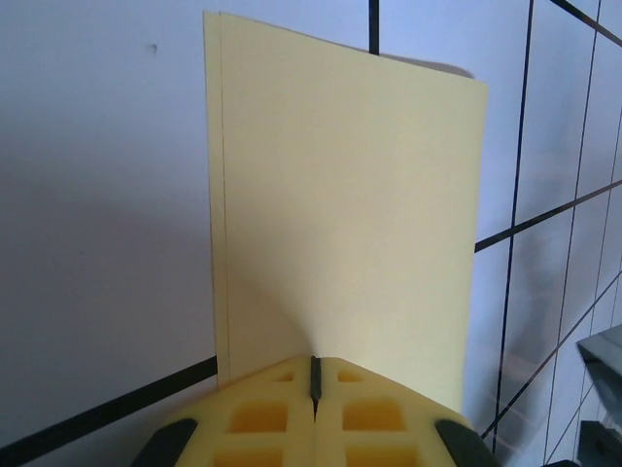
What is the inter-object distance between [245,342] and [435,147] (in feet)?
0.245

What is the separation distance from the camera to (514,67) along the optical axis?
0.135 meters

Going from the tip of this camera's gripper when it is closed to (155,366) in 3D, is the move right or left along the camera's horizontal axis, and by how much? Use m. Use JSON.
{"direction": "left", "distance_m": 0.027}

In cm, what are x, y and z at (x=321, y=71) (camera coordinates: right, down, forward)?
(0.2, -3.3, 7.6)

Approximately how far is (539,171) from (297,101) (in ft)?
0.469

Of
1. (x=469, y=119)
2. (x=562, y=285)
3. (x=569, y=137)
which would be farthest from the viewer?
(x=562, y=285)

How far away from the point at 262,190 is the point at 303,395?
3.9 centimetres

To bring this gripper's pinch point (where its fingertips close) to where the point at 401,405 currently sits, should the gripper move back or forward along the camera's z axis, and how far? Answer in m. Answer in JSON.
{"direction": "back", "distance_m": 0.025}

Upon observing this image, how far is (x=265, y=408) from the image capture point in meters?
0.071

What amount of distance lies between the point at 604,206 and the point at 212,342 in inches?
11.99

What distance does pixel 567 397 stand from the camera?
29.2 cm

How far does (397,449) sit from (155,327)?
4.2cm

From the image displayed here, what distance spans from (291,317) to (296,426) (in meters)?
0.024

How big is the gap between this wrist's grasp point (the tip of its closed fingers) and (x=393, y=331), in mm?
29

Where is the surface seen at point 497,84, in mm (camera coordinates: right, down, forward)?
(64, -51, 129)

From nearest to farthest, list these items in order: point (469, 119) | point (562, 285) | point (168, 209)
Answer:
point (168, 209), point (469, 119), point (562, 285)

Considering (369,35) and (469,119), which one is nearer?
(369,35)

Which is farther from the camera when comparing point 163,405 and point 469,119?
point 469,119

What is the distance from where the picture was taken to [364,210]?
3.65 inches

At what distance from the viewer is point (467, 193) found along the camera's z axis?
12.7 centimetres

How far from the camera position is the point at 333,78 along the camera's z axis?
0.079m

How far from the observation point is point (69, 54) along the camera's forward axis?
0.159ft

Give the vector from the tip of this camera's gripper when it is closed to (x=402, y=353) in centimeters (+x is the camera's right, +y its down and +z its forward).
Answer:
(2.7, 0.1, 2.2)

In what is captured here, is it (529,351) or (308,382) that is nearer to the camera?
(308,382)

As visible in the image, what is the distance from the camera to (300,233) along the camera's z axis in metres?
0.080

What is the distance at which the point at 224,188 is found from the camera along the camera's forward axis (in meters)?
0.066

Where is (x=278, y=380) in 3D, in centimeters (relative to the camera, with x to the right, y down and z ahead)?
(-0.6, 3.0, 7.9)
